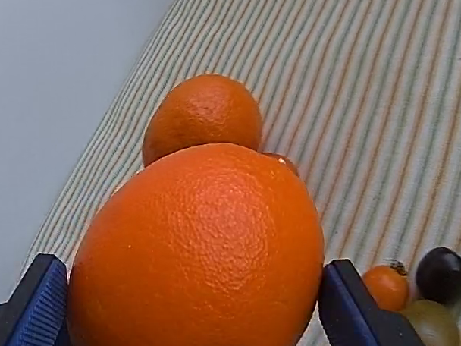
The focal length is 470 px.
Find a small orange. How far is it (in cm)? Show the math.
Pixel: (203, 109)
Edges: (148, 124), (258, 107)
Span in the image = √((258 - 148)² + (124 - 107)²) = 111 px
Actual span ≈ 5.9 cm
Distance from the camera = focal length × actual span / span in the image = 470 × 5.9 / 111 = 25.0 cm
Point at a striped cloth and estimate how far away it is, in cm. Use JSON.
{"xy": [413, 78], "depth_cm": 22.0}
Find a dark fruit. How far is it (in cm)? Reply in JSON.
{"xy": [443, 274], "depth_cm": 15.2}
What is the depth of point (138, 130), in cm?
36.1
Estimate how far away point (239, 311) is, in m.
0.09
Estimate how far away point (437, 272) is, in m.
0.15
